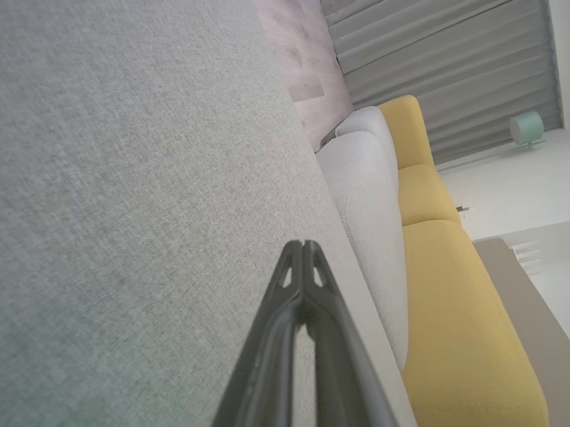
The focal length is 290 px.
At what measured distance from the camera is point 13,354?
88 millimetres

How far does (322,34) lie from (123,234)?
3.23m

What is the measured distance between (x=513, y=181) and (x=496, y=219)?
0.69 m

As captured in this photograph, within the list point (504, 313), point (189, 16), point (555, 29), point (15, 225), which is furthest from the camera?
point (555, 29)

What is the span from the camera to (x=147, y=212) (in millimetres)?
137

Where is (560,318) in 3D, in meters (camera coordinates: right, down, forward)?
(1.398, 0.534, 1.332)

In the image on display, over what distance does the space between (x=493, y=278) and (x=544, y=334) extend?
0.42 meters

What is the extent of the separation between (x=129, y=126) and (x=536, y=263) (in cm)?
229.7

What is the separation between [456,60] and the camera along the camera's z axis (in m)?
3.02

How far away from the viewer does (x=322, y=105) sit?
2100 millimetres

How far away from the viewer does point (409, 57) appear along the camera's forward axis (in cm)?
314.1

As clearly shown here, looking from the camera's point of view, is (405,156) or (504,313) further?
(405,156)

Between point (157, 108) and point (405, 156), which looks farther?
point (405, 156)

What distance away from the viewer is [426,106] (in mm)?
3278

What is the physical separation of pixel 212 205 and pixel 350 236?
49.8 cm

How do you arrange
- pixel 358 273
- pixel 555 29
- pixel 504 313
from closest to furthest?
pixel 358 273 → pixel 504 313 → pixel 555 29

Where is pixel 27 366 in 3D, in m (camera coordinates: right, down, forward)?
(-0.081, 0.048, 0.089)

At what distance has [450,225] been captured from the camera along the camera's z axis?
4.964 feet

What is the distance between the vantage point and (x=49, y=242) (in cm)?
10.2

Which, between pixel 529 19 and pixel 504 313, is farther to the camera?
pixel 529 19

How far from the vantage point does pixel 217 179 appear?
184 millimetres

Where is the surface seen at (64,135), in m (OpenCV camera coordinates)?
(-0.086, -0.030, 0.116)

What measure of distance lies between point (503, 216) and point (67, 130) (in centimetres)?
240.1
